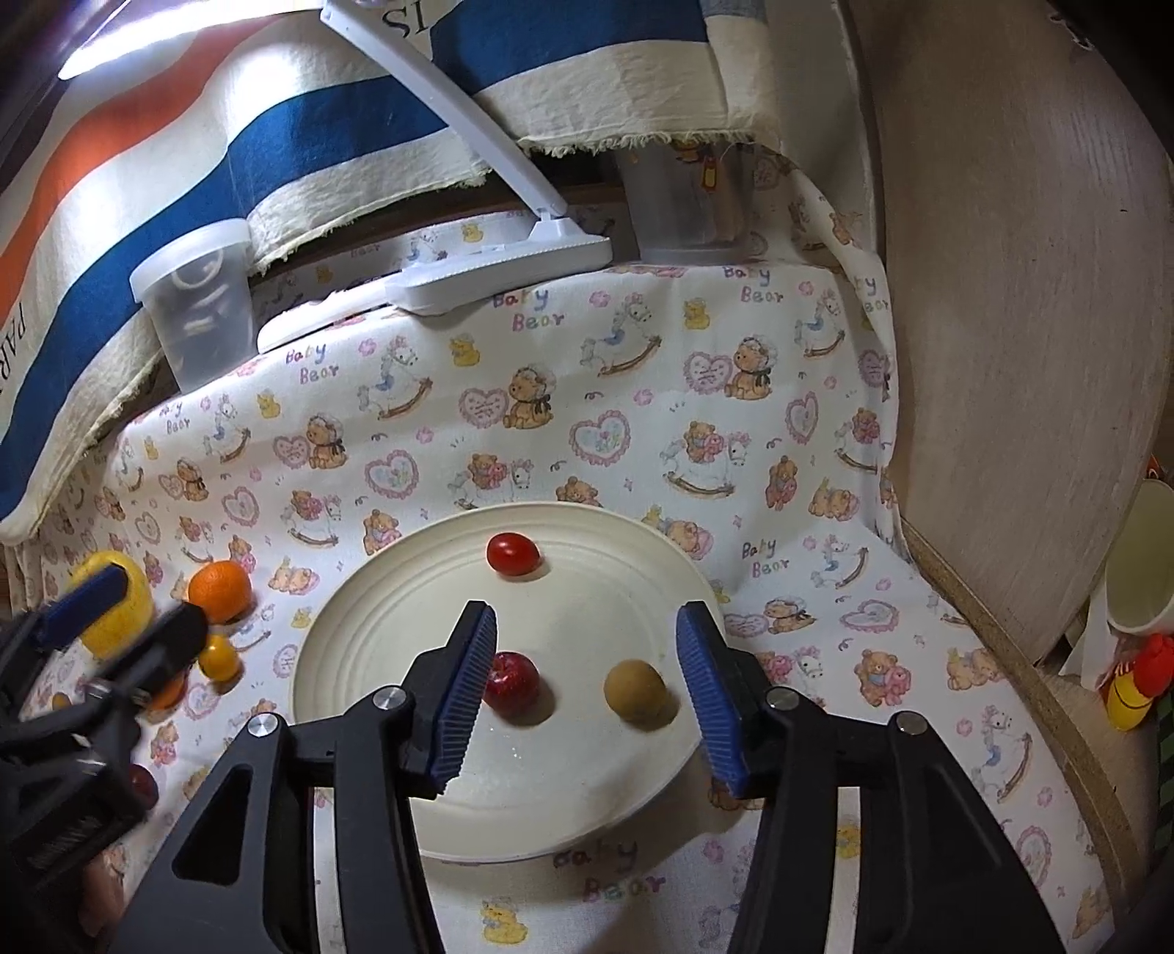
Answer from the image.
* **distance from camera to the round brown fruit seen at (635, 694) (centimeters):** 15.4
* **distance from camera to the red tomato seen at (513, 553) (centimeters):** 23.6
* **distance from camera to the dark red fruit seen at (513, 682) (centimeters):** 16.3
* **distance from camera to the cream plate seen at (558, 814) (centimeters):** 12.6
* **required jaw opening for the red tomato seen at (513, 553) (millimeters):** 30
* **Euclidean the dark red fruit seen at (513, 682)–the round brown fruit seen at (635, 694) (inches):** 1.9
